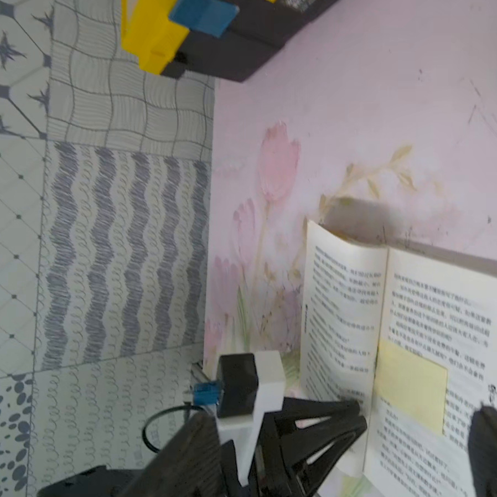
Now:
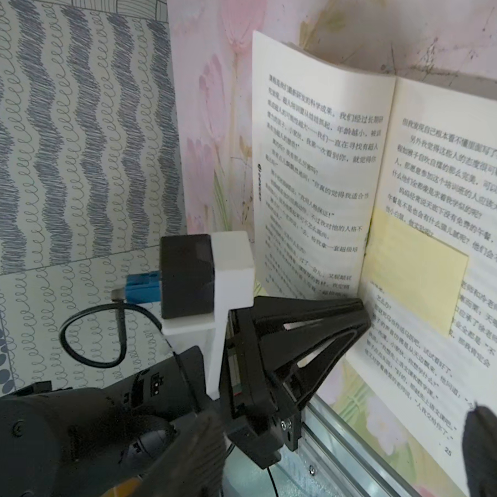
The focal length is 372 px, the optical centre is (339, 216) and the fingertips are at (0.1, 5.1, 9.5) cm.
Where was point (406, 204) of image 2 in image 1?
[401, 333]
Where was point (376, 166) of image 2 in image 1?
[378, 307]
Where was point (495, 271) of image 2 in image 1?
[465, 378]
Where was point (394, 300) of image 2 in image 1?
[399, 412]
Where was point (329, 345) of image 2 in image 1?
[333, 444]
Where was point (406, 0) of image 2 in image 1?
[392, 200]
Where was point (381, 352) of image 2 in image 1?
[393, 461]
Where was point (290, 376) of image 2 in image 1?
[302, 471]
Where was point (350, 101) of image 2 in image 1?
[359, 263]
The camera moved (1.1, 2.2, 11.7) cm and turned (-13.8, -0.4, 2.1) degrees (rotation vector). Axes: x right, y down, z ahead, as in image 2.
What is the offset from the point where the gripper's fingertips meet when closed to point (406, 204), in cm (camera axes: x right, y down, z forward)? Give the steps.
In image 1: (401, 333)
Lens distortion: small, but non-square pixels can throw off triangulation
Depth by eye ≈ 24.0 cm
Right of the camera = (x - centre x) · depth / focal length = (406 - 339) · 24.0 / 372 = 4.3 cm
Down from the camera = (y - centre y) · depth / focal length = (204 - 216) · 24.0 / 372 = -0.8 cm
Offset = (right, down, depth) - fingertips = (4.3, -0.8, 24.0) - (0.1, 5.1, 9.5) = (4.2, -5.9, 14.5) cm
Would closing now pinch that exact spot? no
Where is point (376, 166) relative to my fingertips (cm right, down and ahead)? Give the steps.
In image 1: (378, 307)
Lens distortion: small, but non-square pixels can throw off triangulation
Depth by eye ≈ 23.8 cm
Right of the camera ≈ 2.4 cm
Down from the camera ≈ -2.9 cm
Offset = (right, down, depth) - fingertips = (2.4, -2.9, 23.8) - (0.1, 5.1, 9.5) = (2.3, -8.0, 14.3) cm
Would closing now pinch that exact spot? no
